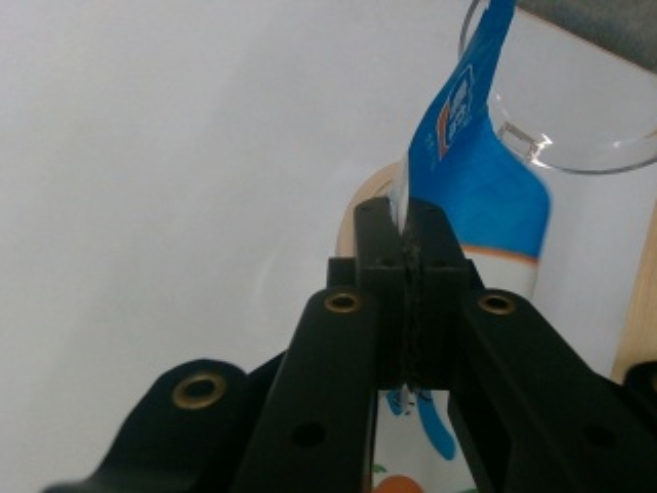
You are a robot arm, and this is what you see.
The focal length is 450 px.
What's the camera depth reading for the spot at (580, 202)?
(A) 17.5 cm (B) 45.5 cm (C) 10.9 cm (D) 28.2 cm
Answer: D
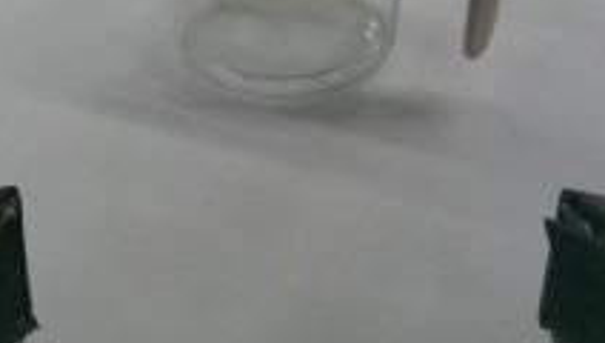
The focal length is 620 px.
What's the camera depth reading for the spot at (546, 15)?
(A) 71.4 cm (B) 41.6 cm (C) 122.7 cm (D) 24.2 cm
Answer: D
